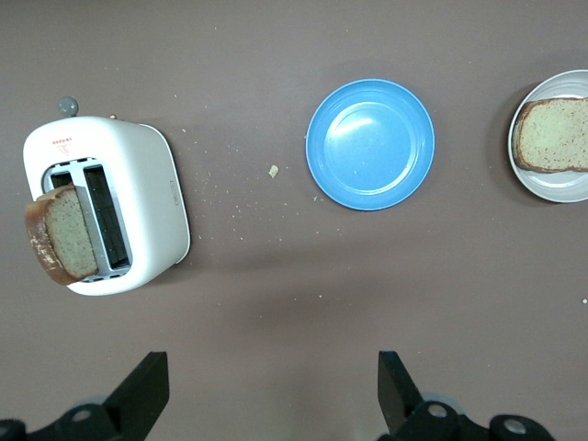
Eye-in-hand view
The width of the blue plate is 8 inches.
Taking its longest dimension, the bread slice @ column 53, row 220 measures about 4 inches.
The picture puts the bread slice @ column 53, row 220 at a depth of 15 inches.
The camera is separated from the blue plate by 22 inches.
